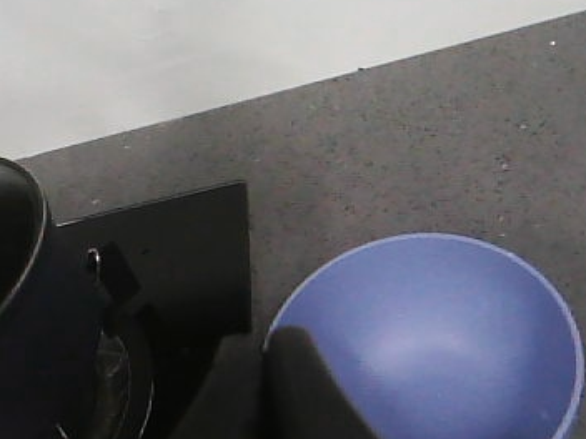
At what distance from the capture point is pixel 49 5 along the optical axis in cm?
59.8

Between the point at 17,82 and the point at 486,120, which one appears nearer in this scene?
the point at 486,120

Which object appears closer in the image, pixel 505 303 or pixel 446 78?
pixel 505 303

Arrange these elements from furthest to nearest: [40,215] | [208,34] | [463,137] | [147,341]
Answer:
[208,34] → [463,137] → [147,341] → [40,215]

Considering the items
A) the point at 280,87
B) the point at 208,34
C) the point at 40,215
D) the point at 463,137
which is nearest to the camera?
the point at 40,215

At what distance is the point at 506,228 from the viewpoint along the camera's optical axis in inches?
20.41

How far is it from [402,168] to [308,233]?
8.2cm

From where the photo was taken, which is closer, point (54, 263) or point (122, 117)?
point (54, 263)

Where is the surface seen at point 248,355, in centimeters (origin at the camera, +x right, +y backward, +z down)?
(-0.6, -10.5, 1.7)

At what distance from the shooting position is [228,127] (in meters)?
0.660

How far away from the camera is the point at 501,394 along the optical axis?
0.432 metres

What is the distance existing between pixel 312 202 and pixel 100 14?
0.216 metres

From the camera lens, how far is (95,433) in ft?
1.562

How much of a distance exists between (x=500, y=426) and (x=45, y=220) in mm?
250

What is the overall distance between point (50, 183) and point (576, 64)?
424 millimetres

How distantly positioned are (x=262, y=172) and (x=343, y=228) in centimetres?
9.3

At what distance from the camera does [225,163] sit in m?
0.631

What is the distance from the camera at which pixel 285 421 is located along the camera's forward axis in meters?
0.090

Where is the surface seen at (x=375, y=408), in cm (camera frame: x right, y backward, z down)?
(4.4, -44.7, 10.1)

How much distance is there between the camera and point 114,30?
2.028 ft

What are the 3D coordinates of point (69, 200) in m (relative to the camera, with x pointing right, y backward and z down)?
(-0.180, -0.649, -0.015)

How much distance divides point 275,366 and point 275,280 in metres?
0.439

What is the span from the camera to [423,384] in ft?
1.474
